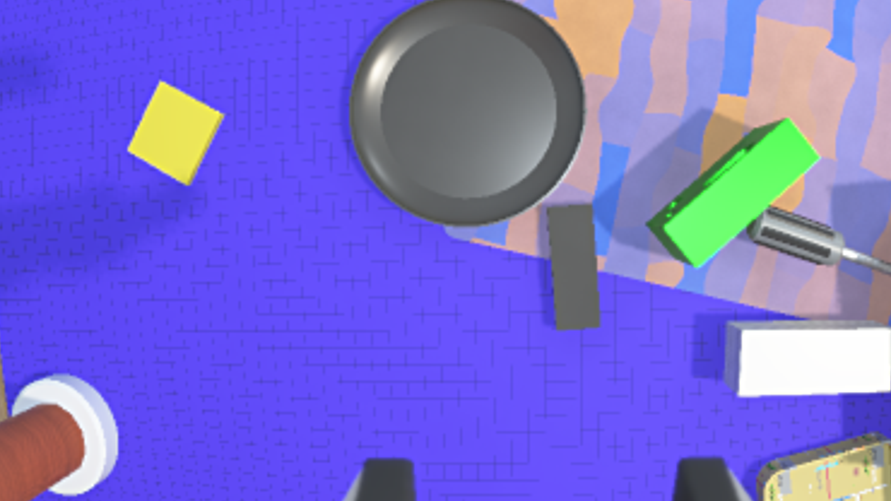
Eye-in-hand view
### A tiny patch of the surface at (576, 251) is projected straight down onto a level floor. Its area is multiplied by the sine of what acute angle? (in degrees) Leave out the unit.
90

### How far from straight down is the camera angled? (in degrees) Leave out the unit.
7

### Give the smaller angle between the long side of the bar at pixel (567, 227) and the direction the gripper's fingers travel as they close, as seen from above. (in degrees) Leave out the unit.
85

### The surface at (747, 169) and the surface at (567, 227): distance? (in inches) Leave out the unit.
4.6

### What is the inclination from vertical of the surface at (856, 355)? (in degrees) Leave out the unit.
90

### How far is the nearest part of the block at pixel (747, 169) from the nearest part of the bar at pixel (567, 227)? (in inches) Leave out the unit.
1.3

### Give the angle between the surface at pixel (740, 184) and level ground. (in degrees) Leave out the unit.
1

